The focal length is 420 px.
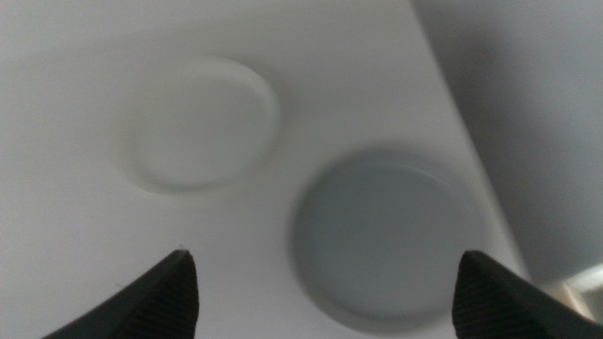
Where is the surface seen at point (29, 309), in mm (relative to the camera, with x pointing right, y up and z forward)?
(-252, -131, 405)

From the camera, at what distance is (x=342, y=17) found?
57.0 centimetres

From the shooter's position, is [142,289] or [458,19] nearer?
[142,289]

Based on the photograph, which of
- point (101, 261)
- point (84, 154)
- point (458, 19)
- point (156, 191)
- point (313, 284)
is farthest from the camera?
point (458, 19)

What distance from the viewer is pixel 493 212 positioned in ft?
1.37

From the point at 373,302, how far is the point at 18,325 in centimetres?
33.0

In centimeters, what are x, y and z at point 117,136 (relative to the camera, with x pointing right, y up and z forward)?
(-21.0, 4.2, 50.4)

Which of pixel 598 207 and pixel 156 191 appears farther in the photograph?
pixel 598 207

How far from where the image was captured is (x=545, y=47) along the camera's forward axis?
1.769 ft

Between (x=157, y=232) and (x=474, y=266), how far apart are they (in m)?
0.38

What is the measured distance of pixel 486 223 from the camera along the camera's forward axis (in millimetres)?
412

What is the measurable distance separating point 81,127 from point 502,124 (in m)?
0.60

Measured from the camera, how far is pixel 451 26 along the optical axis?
687mm

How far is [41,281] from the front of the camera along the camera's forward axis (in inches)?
16.45

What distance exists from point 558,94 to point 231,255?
445mm

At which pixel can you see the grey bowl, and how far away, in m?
[386,234], 0.415 m

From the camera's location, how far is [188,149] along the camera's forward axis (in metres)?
0.49

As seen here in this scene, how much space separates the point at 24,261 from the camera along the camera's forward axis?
1.405 feet
